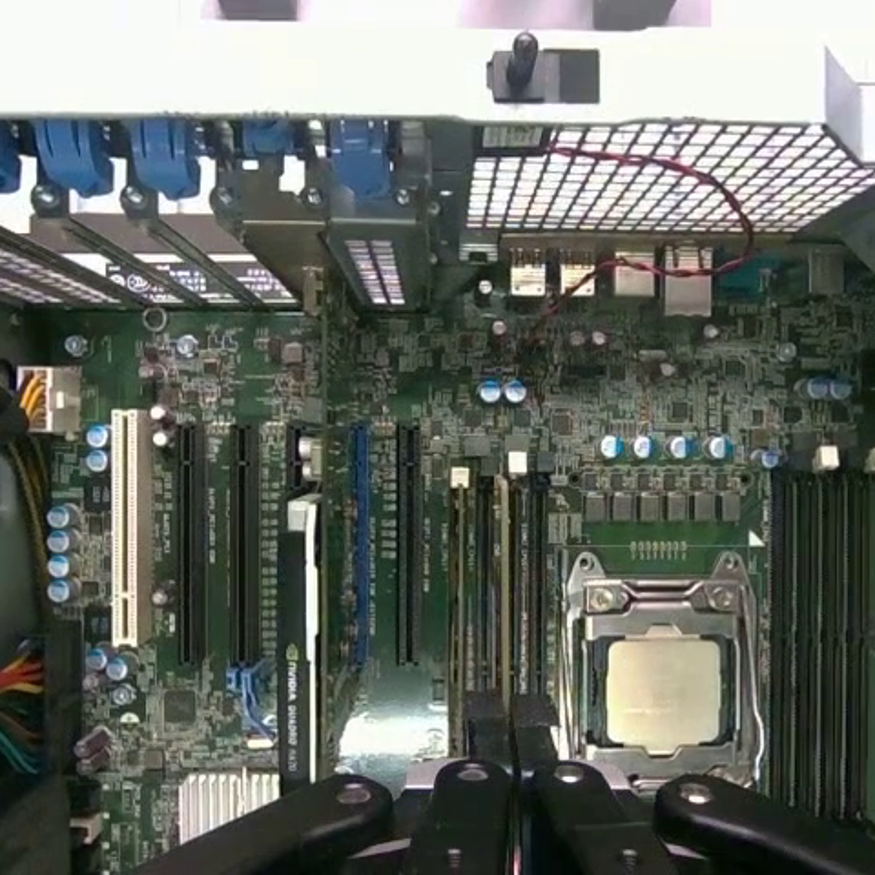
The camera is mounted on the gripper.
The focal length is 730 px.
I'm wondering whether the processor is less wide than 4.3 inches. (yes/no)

yes

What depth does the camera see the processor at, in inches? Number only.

10.7

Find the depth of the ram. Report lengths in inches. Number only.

10.8

